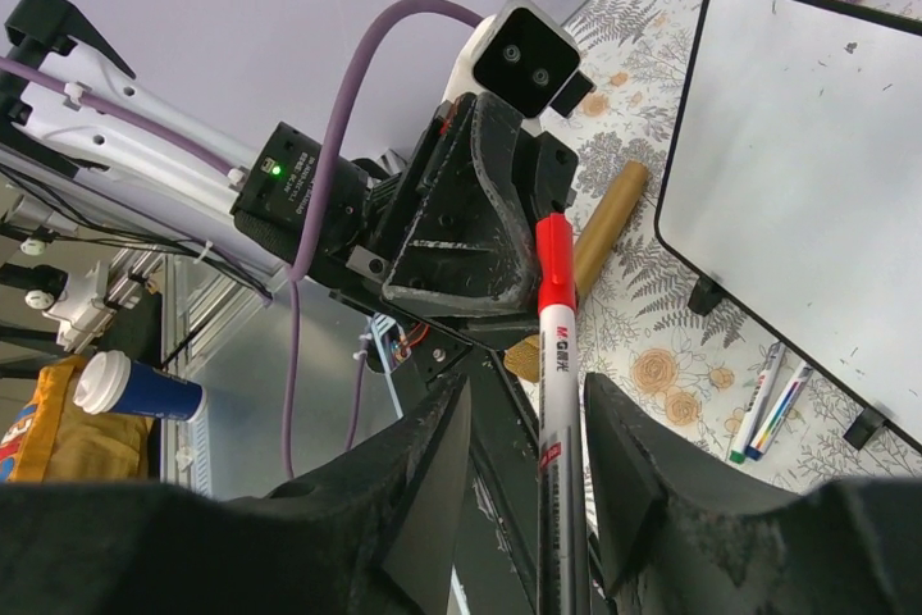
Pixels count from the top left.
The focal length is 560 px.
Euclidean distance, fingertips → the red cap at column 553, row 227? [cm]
5.4 centimeters
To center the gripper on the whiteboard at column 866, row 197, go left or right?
right
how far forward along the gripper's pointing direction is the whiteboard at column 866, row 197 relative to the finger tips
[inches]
6.7 inches
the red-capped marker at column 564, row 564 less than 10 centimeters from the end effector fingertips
yes
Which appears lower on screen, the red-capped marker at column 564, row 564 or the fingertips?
the red-capped marker at column 564, row 564
